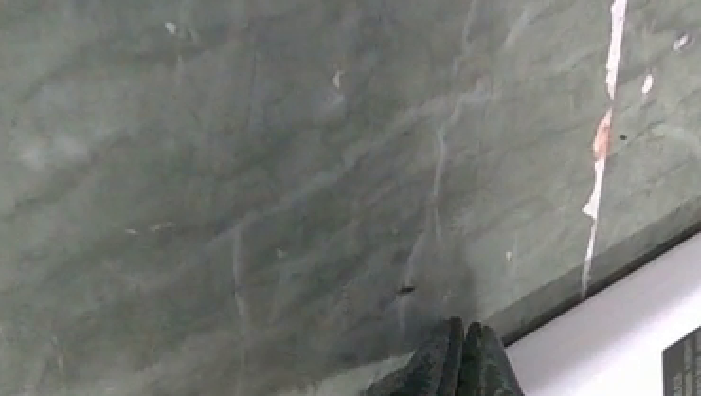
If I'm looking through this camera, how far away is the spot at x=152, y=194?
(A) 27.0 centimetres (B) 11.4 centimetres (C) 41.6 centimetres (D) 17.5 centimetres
B
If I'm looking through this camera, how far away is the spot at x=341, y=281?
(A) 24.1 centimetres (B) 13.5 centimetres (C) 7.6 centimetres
B
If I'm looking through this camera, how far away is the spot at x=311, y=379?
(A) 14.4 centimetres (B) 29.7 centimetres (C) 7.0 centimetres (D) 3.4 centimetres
A
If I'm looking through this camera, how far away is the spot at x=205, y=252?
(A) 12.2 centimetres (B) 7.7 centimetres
A
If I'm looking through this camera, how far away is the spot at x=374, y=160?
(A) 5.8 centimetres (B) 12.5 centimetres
B
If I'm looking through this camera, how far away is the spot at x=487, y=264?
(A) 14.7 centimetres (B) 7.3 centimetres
A
